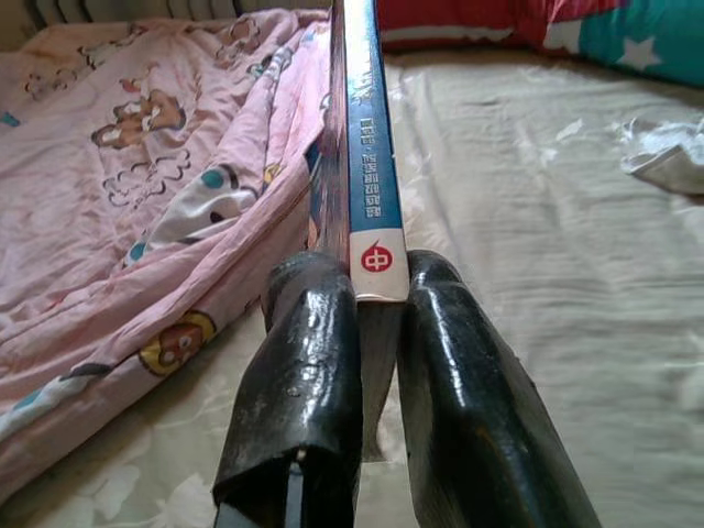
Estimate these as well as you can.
Question: Compute the depth of the upright comic book near 369,165 in camera coordinates. Give it in centimetres. Number only.
Answer: 9.9

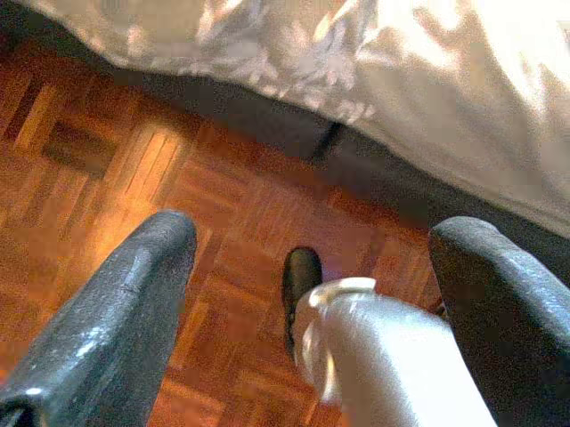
Question: Compute the depth of the wood floor near 106,178 in camera coordinates. Give it in centimetres. Number only.
Answer: 68.2

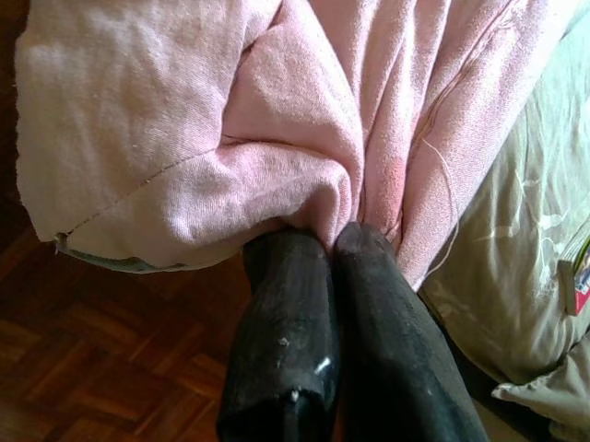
Question: Compute the depth of the grey-green sheet near 515,276 in camera coordinates. Give it in centimetres. Number only.
Answer: 55.9

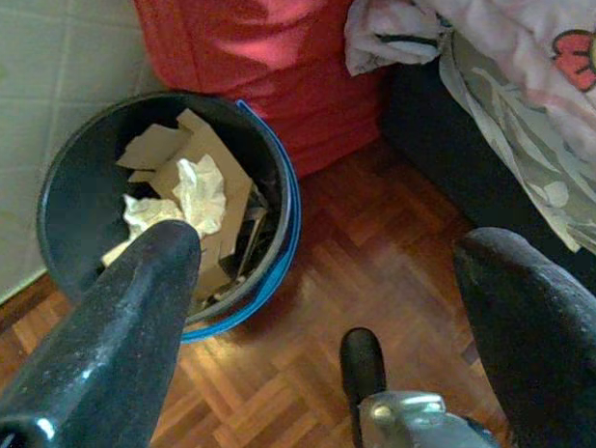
Question: Compute the depth of the point at 83,248 in camera coordinates. Give it in centimetres. Number only.
Answer: 50.2

